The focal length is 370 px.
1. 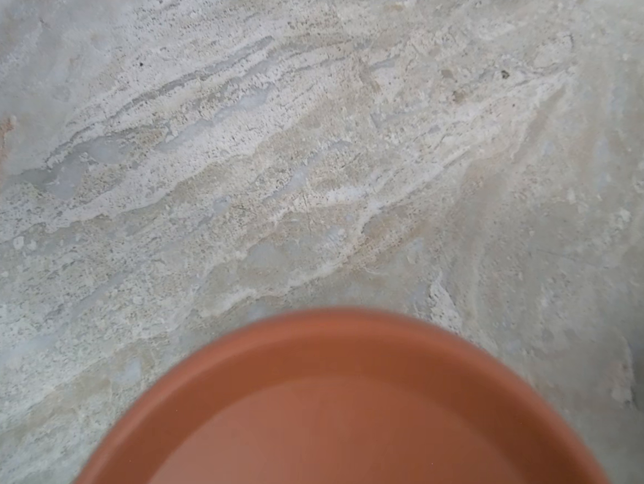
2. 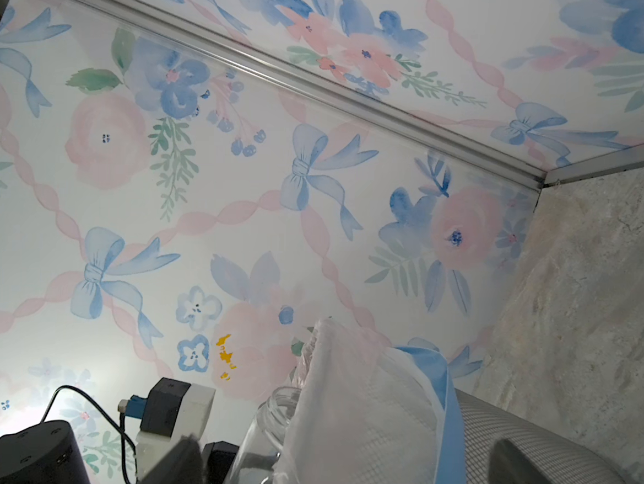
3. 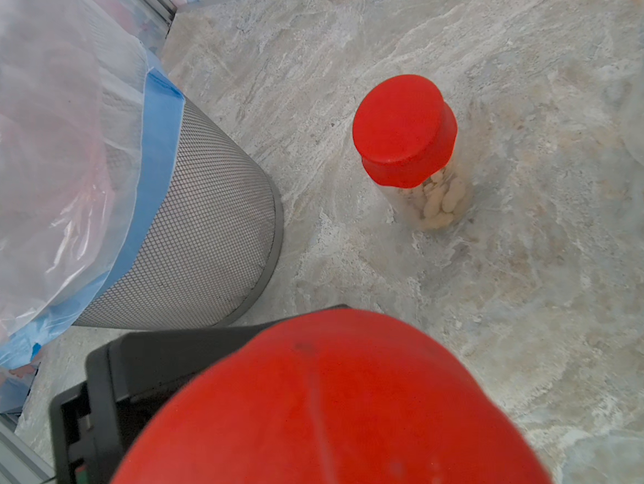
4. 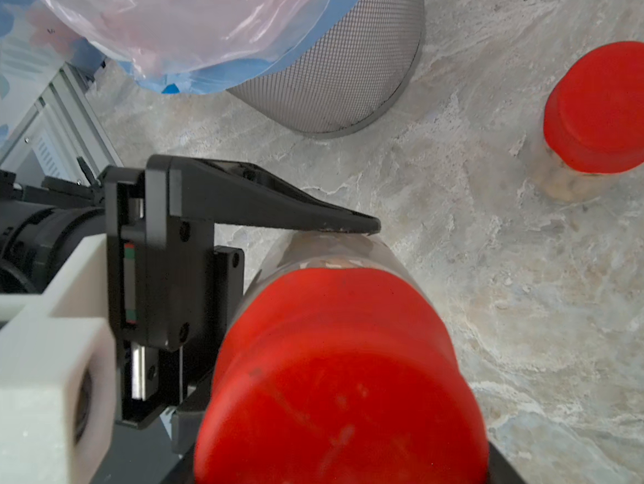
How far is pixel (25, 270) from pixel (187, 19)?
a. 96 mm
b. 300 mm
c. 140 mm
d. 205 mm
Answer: c
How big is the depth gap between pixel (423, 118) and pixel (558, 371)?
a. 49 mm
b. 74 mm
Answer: b
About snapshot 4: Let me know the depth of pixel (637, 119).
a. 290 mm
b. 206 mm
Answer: b
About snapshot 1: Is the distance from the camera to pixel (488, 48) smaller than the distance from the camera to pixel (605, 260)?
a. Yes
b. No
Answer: b
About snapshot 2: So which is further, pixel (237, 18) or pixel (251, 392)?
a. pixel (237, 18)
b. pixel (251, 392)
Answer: b
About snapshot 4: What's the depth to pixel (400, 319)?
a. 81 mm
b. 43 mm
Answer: a
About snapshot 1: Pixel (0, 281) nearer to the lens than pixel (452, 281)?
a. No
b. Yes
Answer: a
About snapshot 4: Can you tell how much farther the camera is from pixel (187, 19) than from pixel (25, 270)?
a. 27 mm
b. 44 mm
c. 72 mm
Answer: b
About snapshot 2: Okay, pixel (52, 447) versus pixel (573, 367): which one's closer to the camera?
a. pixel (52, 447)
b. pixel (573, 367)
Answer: a
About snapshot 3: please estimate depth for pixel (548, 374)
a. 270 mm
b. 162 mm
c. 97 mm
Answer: a
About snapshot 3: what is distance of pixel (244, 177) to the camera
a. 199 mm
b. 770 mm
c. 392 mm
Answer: c
